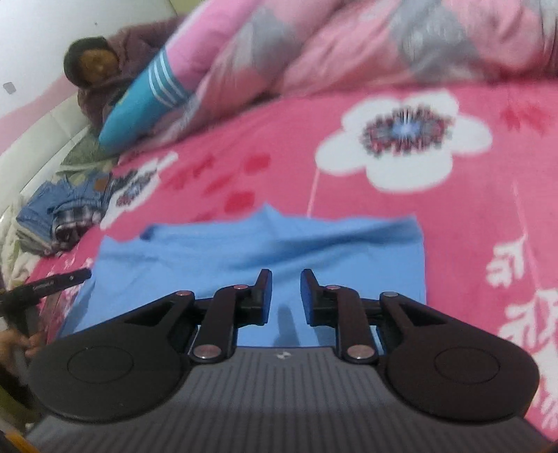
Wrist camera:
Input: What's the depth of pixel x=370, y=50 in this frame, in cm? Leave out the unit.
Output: 38.7
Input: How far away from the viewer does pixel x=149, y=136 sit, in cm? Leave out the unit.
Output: 70.2
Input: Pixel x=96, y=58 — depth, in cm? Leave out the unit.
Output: 65.0
